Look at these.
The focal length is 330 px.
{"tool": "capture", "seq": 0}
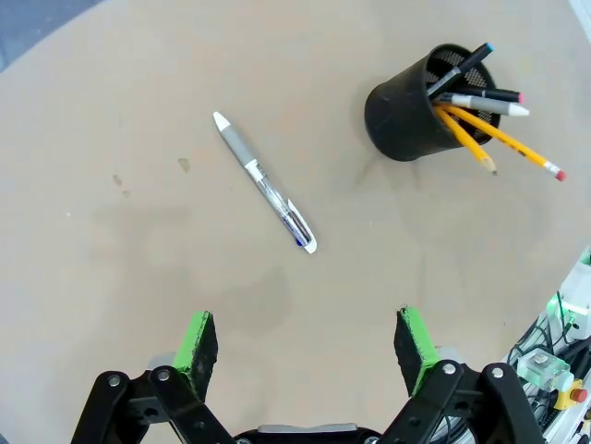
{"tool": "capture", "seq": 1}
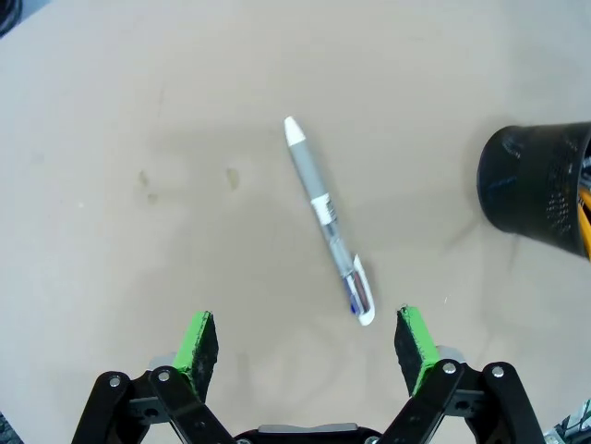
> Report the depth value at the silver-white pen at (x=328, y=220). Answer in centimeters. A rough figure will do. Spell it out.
Twenty centimetres
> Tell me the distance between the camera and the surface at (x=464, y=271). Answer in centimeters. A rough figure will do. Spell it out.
Twenty-two centimetres
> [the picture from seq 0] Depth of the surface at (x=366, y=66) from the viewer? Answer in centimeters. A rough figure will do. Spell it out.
Thirty centimetres
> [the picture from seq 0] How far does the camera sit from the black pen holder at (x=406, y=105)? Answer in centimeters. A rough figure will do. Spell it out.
Twenty-four centimetres
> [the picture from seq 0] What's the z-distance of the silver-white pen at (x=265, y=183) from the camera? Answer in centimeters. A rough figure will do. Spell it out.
Twenty-seven centimetres
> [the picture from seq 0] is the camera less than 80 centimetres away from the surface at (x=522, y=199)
Yes
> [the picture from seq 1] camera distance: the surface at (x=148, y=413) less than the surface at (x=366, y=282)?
Yes
